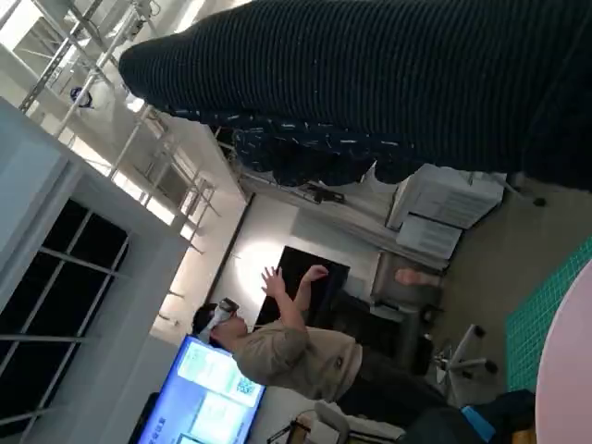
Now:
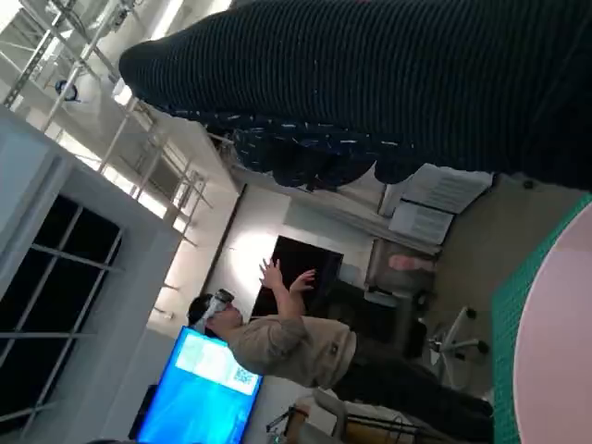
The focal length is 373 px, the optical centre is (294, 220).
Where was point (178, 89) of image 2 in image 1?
on the gripper
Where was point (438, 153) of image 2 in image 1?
on the gripper
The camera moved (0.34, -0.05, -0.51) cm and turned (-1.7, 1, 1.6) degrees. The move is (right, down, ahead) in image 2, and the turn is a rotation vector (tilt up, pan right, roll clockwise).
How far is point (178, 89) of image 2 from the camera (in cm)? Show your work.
In image 1: it moves with the camera, so can't triangulate
Estimated depth ≈ 9.1 cm
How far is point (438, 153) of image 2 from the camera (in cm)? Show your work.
In image 1: it moves with the camera, so can't triangulate
Estimated depth ≈ 7.7 cm
